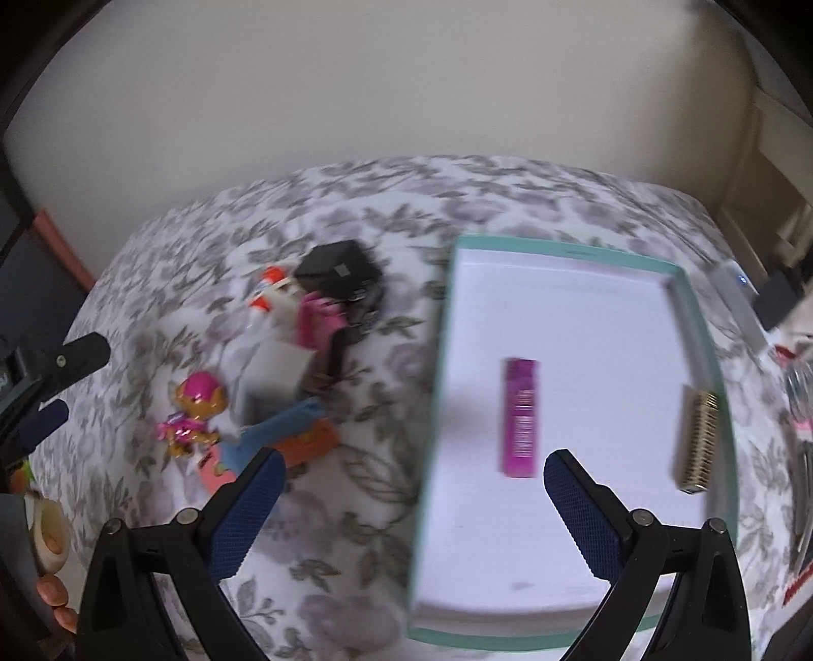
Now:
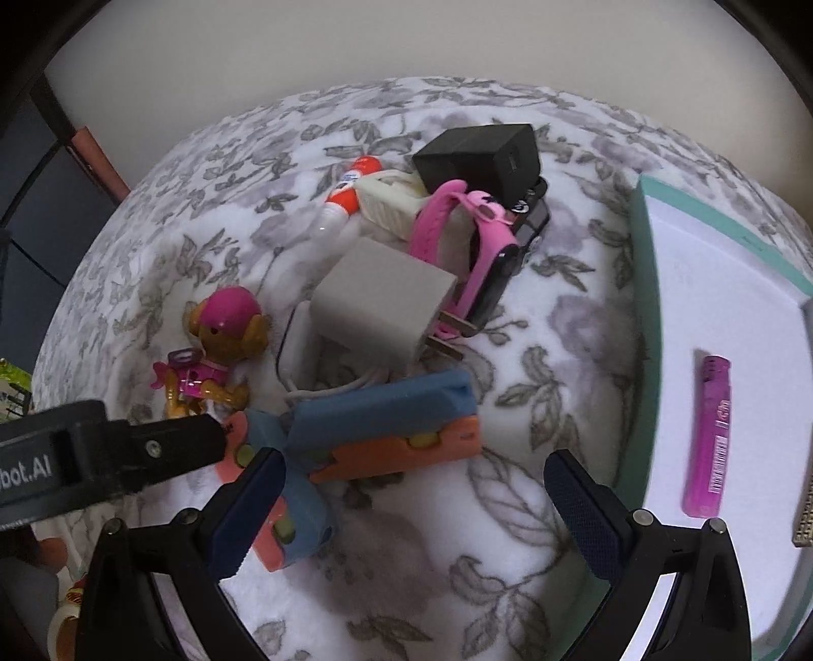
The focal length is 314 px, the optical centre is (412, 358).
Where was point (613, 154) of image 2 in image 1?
[458, 214]
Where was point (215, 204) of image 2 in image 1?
[175, 304]
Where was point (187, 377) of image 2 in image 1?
[179, 430]
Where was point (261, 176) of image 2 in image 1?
[207, 279]
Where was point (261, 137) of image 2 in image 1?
[202, 238]
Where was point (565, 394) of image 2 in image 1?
[396, 408]
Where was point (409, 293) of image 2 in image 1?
[288, 366]
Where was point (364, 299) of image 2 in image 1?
[267, 373]
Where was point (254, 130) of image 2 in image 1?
[196, 230]
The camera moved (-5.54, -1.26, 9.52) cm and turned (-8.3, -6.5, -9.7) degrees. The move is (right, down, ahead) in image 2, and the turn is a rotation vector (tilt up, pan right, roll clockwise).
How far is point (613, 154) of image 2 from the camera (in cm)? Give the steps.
Match in image 1: (458, 214)
Lens distortion: too large to triangulate
Estimated depth: about 18.0 cm
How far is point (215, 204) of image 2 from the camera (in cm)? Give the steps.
Match in image 1: (175, 304)
Lens distortion: too large to triangulate
Estimated depth: about 24.0 cm
